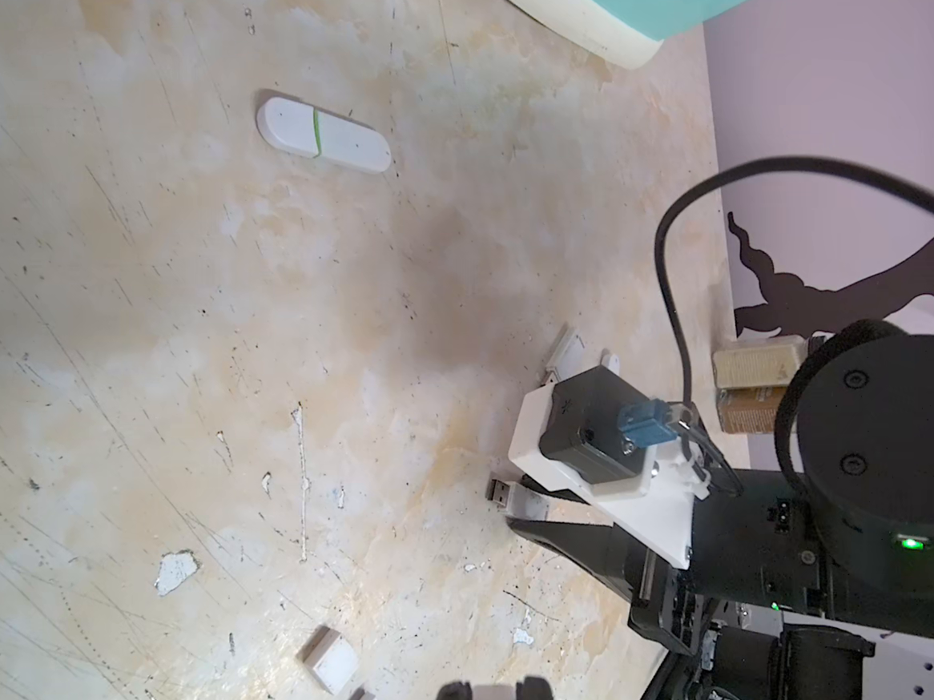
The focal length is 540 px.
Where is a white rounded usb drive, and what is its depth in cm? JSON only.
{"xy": [299, 129], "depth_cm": 20.8}
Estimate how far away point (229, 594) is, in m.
0.190
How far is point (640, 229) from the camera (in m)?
0.467
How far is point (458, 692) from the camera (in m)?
0.089
